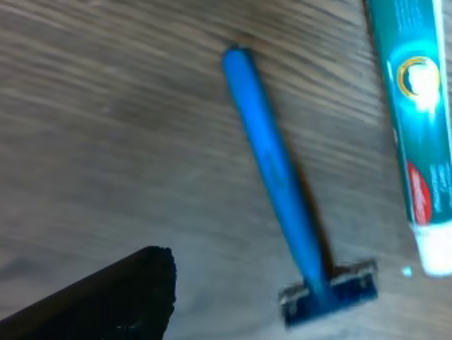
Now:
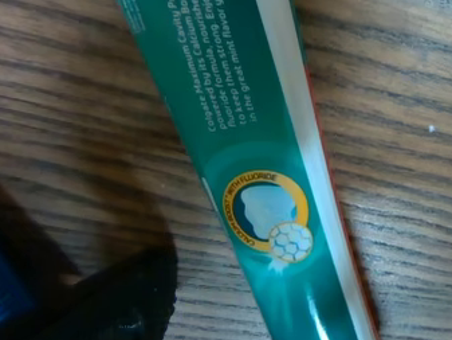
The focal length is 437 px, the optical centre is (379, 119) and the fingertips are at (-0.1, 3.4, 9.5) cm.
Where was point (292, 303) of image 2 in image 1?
[424, 127]
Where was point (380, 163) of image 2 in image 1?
out of view
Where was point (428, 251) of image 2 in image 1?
out of view
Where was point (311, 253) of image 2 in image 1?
[437, 104]
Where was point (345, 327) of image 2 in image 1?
[446, 148]
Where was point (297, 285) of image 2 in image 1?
[428, 118]
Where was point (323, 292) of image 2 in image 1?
[439, 126]
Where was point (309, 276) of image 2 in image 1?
[435, 115]
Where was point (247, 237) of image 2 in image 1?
[407, 91]
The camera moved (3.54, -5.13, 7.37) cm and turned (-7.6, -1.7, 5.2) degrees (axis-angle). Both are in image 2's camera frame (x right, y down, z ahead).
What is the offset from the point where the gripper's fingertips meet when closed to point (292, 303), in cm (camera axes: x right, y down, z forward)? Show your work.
Match in image 1: (424, 127)
Lens distortion: small
Corrected for the turn = (424, 127) rotated by (7.6, 1.7, -5.2) degrees = (435, 64)
Disparity in y = 64 - 303 = -239 px
Pixels from centre = 64 - 119 = -55 px
Depth = (focal length * move down - pixels from centre * move ahead) / disparity = (437 * (-5.13) - (-55) * 7.37) / (-239) = (-2241.81 - (-405.35)) / (-239) = -1836.46 / (-239) = 7.7 cm
Right of the camera = (x - centre x) * depth / focal length = (292 - 379) * 7.7 / 437 = -1.5 cm
Down from the camera = (y - centre y) * depth / focal length = (303 - 119) * 7.7 / 437 = 3.2 cm
From the fingertips = (right, down, depth) - fingertips = (-1.5, 3.2, 7.7) - (-0.1, 3.4, 9.5) = (-1.4, -0.2, -1.8) cm
Between the fingers? yes
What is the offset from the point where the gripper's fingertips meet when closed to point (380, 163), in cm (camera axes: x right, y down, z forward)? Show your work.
Match in image 1: out of view, so can't triangulate
Estimated depth ≈ 9.3 cm
Right of the camera = (x - centre x) * depth / focal length = (380 - 379) * 9.3 / 437 = 0.0 cm
Down from the camera = (y - centre y) * depth / focal length = (163 - 119) * 9.3 / 437 = 0.9 cm
From the fingertips = (right, down, depth) - fingertips = (0.0, 0.9, 9.3) - (-0.1, 3.4, 9.5) = (0.1, -2.5, -0.2) cm
Between the fingers? no
